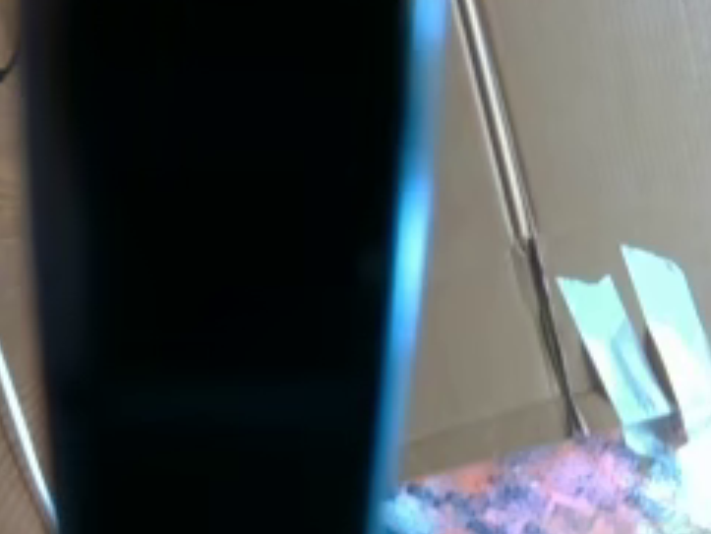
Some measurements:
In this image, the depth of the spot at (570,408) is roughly forty-two inches.
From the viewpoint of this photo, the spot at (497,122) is forty inches away.
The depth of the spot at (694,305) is forty-two inches.
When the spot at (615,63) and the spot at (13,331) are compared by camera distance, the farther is the spot at (615,63).
